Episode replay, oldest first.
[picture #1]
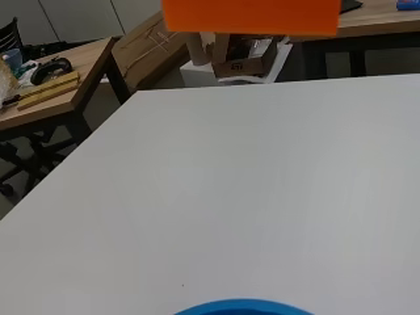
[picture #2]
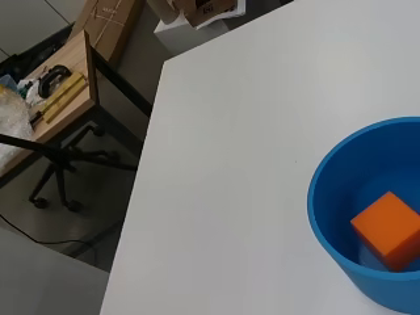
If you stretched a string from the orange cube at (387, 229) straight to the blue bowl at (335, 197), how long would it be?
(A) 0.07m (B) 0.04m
(A) 0.07m
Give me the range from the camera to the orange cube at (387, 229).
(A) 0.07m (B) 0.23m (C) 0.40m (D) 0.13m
(C) 0.40m
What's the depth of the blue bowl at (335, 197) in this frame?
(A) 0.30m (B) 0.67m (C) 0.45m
(C) 0.45m
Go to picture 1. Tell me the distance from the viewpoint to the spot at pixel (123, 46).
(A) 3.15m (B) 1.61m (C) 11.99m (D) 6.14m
(A) 3.15m
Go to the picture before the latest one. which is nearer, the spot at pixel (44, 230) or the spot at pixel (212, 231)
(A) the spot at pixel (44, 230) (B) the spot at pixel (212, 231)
(B) the spot at pixel (212, 231)
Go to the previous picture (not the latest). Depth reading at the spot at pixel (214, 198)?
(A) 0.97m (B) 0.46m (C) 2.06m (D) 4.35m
(B) 0.46m
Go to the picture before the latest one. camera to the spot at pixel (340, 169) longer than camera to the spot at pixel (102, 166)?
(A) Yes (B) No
(B) No
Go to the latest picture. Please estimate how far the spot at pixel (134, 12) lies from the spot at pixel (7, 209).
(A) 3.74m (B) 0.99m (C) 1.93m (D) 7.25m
(C) 1.93m
